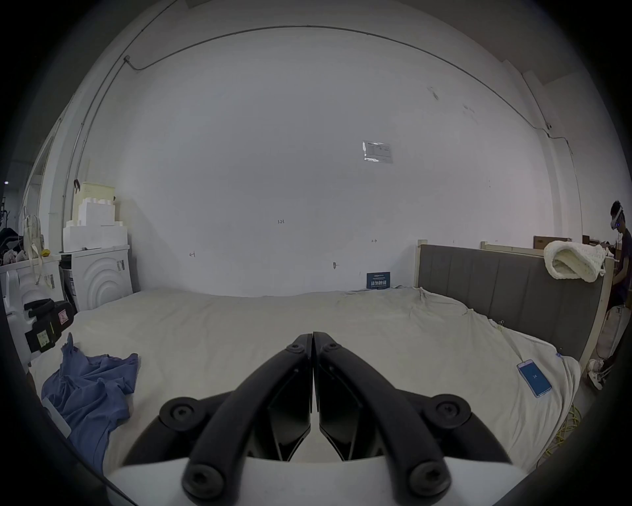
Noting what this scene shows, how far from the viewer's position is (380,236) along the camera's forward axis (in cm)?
121.3

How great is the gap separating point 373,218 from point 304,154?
0.62 meters

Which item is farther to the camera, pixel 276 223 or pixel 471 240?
pixel 471 240

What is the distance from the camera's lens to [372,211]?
1.20 meters

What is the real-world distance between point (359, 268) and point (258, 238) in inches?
27.05

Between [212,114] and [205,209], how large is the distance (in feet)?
2.53

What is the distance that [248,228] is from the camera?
1.14m

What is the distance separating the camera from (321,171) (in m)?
1.14

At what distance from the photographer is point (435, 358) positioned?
0.43 meters

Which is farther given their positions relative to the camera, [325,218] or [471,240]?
[471,240]

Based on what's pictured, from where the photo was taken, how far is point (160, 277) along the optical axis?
1.10 m

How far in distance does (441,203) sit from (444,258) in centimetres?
61.8

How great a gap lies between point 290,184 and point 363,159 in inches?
20.97

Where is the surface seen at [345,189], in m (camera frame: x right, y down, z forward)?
(0.189, -0.415, 1.168)

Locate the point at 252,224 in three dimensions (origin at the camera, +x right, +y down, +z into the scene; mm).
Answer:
(-407, -185, 1138)

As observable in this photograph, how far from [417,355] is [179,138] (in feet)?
6.29

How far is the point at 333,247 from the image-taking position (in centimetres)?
119.3

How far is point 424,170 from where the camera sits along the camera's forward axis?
3.927 feet

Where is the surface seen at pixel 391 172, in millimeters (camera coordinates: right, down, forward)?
(534, -572, 1181)

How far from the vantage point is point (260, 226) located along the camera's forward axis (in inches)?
45.01

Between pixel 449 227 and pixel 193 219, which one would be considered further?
pixel 449 227
